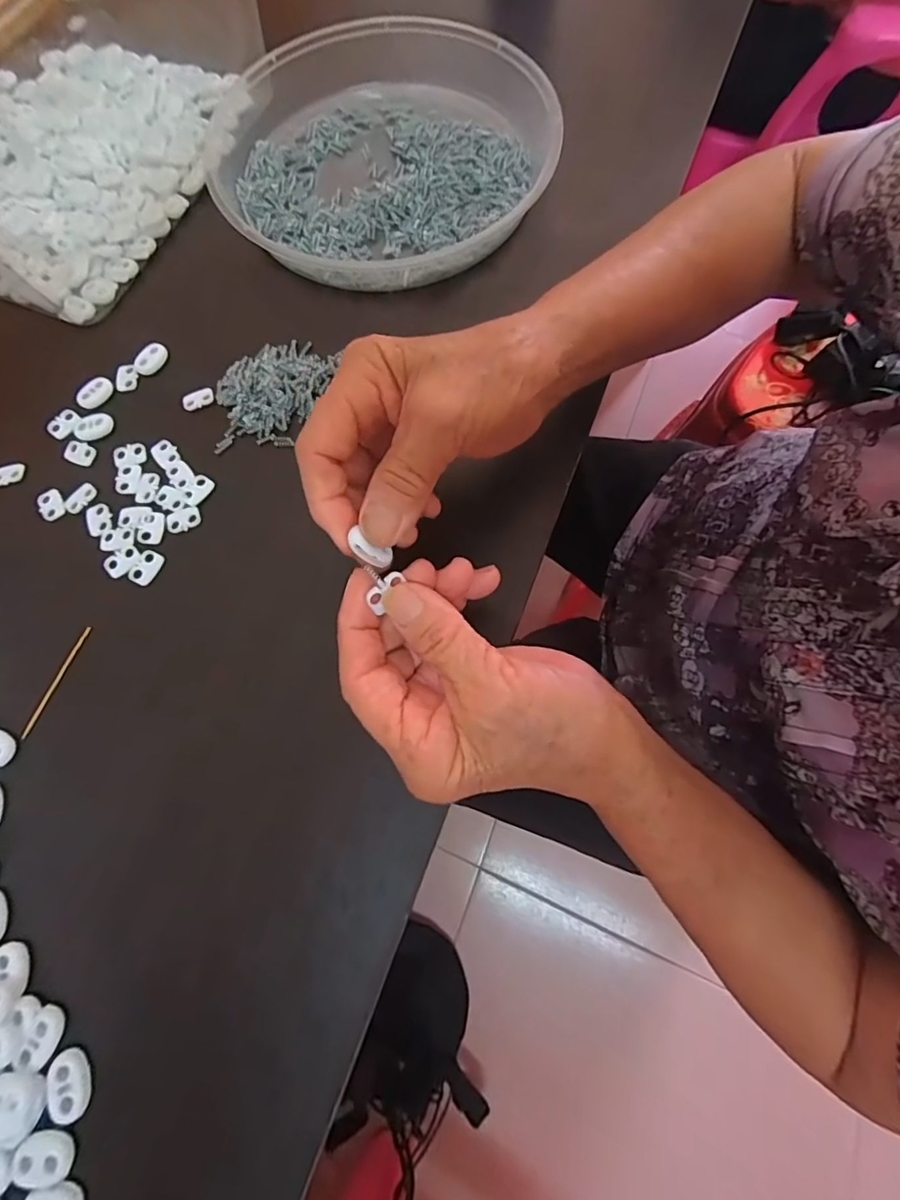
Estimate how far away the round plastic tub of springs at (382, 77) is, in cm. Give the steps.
Endpoints: (211, 143), (562, 143)
Physical size ≈ 24.7 cm
Apparent size = 562 - 211 = 351 px
Focal length ≈ 530 px
Depth = focal length * physical size / apparent size = 530 * 24.7 / 351 = 37.3 cm
